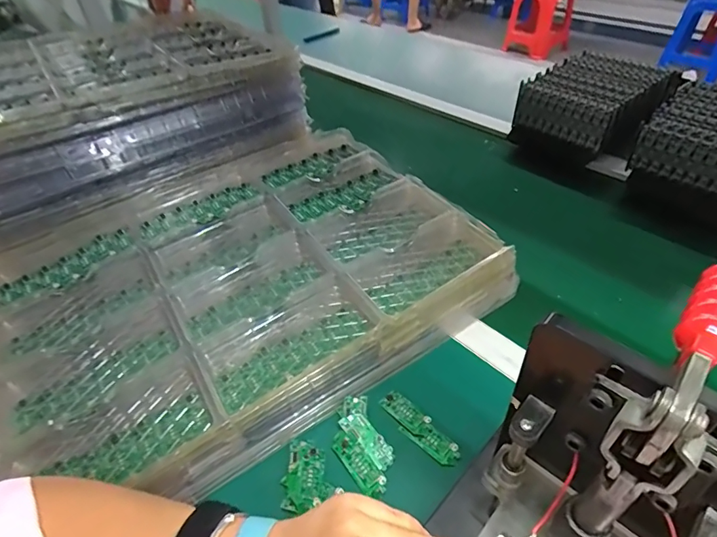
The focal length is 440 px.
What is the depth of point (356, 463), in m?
0.397
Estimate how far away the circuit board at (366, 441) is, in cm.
41.5
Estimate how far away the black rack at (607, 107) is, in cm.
78.5
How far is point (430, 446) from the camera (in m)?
0.411
